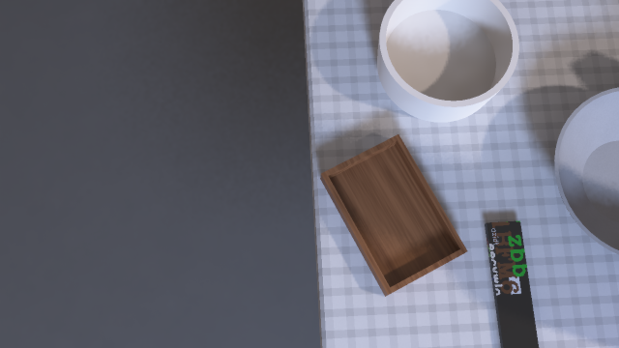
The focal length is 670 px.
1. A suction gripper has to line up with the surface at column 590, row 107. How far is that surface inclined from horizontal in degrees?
56
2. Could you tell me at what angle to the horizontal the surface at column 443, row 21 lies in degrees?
0
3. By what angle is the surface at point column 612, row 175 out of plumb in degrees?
90
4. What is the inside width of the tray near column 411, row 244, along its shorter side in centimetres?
4
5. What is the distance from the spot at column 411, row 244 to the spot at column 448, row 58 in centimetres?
10
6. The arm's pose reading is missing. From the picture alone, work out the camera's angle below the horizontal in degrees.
75
